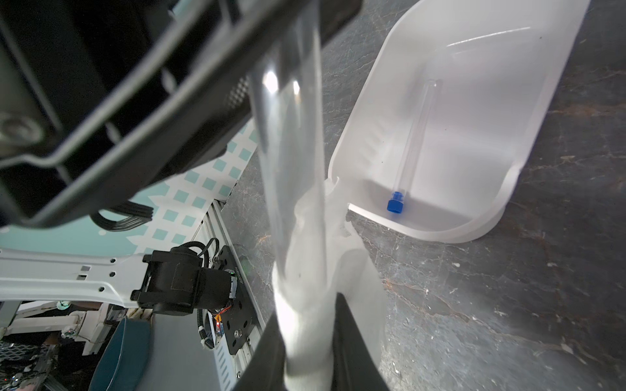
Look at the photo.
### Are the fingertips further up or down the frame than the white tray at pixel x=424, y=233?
down

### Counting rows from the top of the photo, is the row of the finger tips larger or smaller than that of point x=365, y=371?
smaller

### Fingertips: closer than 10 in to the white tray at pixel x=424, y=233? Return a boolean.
true

